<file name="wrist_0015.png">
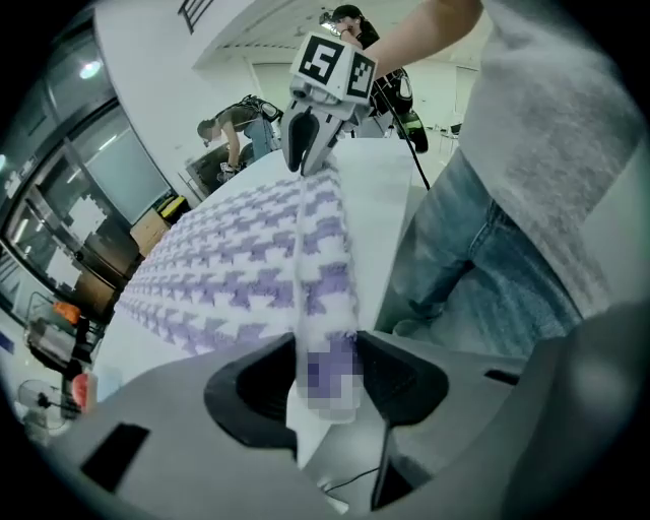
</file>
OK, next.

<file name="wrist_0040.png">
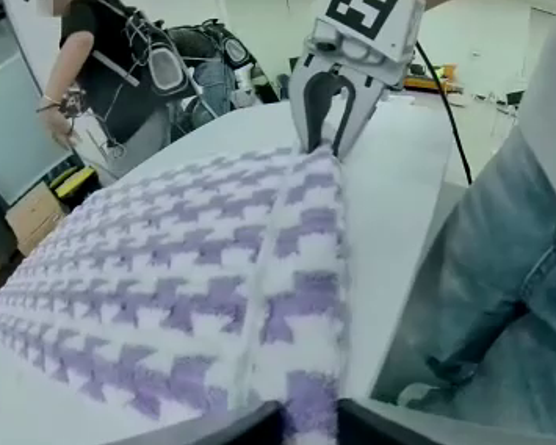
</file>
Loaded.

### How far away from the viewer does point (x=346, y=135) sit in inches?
9.8 in

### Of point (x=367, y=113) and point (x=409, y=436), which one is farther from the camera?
Point (x=367, y=113)

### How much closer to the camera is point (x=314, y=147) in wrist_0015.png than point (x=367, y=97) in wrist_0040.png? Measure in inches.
1.9 in

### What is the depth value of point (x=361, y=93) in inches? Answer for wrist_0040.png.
8.9 in

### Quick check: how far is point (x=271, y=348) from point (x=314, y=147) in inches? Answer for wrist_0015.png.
8.7 in

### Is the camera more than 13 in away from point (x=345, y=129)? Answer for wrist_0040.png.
No

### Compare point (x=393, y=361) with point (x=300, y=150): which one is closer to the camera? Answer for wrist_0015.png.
Point (x=393, y=361)

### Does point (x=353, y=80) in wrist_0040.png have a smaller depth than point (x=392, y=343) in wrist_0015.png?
No

